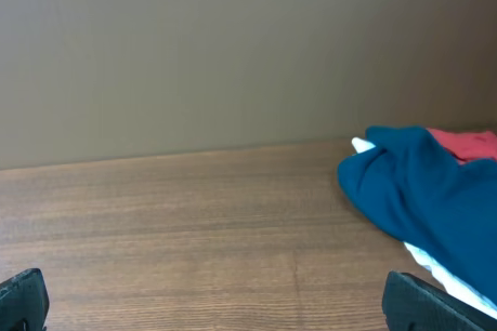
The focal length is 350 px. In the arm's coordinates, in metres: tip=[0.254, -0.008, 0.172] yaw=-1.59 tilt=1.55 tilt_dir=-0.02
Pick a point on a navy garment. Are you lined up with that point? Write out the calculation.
Navy garment: pixel (489, 223)
Where the gripper would land if lowered straight down: below the image
Error right in the image ≈ 0.231 m
Error up in the image ≈ 0.193 m
Image right, in the arm's axes = (cos(yaw), sin(yaw)) = (cos(-1.59), sin(-1.59)) = (-0.019, -1.000)
Image up, in the arm's axes = (-sin(yaw), cos(yaw)) = (1.000, -0.019)
Move = error right × image right + error up × image up = 0.231 × (-0.019, -1.000) + 0.193 × (1.000, -0.019) = (0.189, -0.235) m
New position = tip + move = (0.254, -0.008) + (0.189, -0.235) = (0.443, -0.243) m
Distance to move = √(0.189² + (-0.235)²) = 0.302 m
Lined up (within 0.02 m)? 0.302 ≥ 0.02, so no
